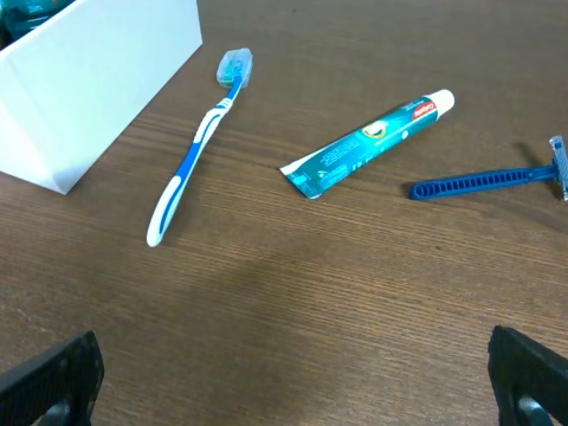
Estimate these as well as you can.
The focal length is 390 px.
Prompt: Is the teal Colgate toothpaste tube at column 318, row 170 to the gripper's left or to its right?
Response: Relative to the end effector, the teal Colgate toothpaste tube at column 318, row 170 falls on the right.

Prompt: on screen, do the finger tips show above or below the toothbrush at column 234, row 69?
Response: In the shot, the finger tips are below the toothbrush at column 234, row 69.

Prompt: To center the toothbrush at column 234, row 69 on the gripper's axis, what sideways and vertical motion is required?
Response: To line the gripper up with the toothbrush at column 234, row 69 in its own frame, it should move 4.3 centimeters left and 4.7 centimeters up.

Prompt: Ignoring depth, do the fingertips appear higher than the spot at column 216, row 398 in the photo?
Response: Yes.

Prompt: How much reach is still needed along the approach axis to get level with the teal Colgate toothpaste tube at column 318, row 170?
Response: Along the gripper's pointing direction, the teal Colgate toothpaste tube at column 318, row 170 lies ahead of the fingertips by 17.1 centimeters.

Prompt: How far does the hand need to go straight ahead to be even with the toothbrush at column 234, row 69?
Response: Along the gripper's pointing direction, the toothbrush at column 234, row 69 lies ahead of the fingertips by 26.1 centimeters.

